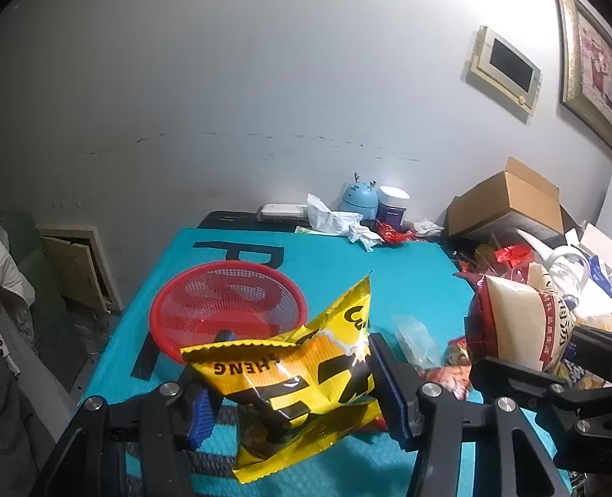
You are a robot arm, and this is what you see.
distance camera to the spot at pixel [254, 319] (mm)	351
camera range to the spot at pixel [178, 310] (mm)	316
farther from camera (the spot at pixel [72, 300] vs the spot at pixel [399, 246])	spot at pixel [72, 300]
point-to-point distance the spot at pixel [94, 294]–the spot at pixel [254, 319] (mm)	853
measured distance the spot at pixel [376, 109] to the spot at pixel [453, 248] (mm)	377
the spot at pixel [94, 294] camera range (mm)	788
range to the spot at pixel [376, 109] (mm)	547
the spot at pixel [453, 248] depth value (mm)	599
